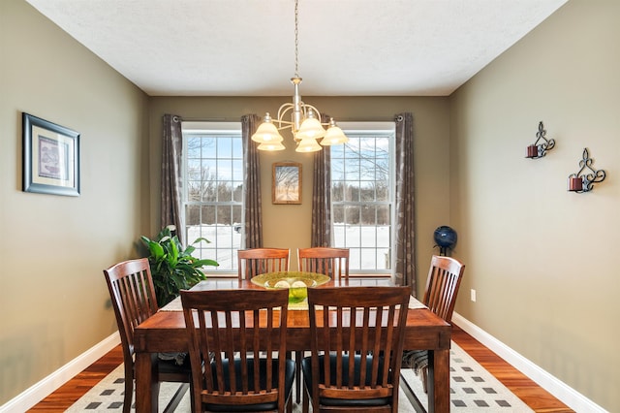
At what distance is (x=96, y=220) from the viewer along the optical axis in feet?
10.7

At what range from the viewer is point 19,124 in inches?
93.1

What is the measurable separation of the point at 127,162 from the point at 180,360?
2.64 metres

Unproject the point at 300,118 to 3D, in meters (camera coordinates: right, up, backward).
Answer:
(-0.06, 0.58, -2.32)

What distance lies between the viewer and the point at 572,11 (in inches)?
94.8

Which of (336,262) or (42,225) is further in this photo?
(336,262)

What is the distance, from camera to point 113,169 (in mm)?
3570

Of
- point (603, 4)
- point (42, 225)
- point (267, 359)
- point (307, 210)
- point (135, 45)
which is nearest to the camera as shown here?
point (267, 359)

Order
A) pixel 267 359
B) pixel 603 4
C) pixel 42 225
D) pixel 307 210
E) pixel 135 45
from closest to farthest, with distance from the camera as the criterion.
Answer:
pixel 267 359, pixel 603 4, pixel 42 225, pixel 135 45, pixel 307 210

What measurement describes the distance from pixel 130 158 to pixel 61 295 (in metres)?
1.68

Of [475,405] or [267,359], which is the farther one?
[475,405]

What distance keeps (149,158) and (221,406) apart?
3477 mm

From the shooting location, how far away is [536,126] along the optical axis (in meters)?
2.80

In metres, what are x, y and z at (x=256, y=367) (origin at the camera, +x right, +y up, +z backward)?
(-0.24, -0.72, -1.56)

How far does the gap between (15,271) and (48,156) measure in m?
0.86

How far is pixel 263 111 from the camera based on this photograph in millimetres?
4344

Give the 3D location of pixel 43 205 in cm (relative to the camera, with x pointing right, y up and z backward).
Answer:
(-195, 1, -257)

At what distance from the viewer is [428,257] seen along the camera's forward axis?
14.3 feet

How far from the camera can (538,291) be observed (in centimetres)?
278

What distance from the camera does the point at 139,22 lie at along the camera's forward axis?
8.75 ft

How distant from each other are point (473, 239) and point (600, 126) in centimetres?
183

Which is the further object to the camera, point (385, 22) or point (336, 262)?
point (336, 262)

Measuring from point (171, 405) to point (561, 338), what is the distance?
8.71 feet
